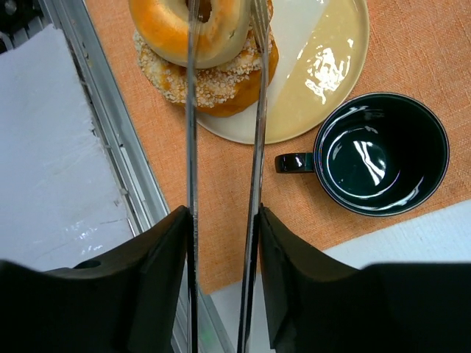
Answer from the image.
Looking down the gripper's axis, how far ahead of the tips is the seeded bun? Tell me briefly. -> About 131 mm along the axis.
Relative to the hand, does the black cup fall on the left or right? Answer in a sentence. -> I'd say right.
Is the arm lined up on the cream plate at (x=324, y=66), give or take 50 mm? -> no
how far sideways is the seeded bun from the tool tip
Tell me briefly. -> Looks like 13 mm left.
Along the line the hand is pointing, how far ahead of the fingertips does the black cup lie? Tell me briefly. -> Close to 110 mm.
